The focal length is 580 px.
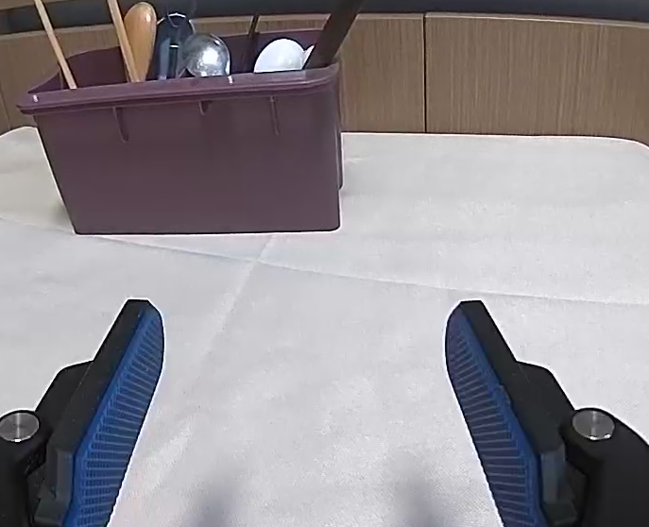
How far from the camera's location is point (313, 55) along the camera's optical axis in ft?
0.967

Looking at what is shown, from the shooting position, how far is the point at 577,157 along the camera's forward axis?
399mm

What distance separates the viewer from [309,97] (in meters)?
0.295

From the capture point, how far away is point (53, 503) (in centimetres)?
6.9

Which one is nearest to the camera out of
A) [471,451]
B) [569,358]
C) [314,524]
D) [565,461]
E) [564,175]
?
[565,461]

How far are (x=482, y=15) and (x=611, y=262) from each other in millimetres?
208

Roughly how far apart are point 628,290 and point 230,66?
0.279m

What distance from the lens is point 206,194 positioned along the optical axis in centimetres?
34.1

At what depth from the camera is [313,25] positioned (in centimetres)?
42.3

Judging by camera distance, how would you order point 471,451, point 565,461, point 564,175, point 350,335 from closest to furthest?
point 565,461 → point 471,451 → point 350,335 → point 564,175

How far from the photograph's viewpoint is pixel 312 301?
30.6cm

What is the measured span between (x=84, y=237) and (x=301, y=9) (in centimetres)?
23.9

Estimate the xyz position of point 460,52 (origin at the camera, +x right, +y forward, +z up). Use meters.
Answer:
(0.104, 0.409, 0.156)

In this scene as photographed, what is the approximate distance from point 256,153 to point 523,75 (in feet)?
0.733

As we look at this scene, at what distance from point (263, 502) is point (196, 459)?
0.036 metres

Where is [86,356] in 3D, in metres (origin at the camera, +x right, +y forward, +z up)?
(-0.121, 0.281, -0.051)

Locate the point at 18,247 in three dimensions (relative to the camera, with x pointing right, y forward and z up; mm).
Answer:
(-208, 359, 4)

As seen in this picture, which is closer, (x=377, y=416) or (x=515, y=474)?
(x=515, y=474)

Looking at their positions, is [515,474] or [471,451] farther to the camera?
[471,451]

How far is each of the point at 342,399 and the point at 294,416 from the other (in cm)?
2.2

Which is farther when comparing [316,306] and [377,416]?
[316,306]

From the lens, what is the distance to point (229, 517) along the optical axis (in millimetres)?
209

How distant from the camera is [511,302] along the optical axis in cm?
29.1
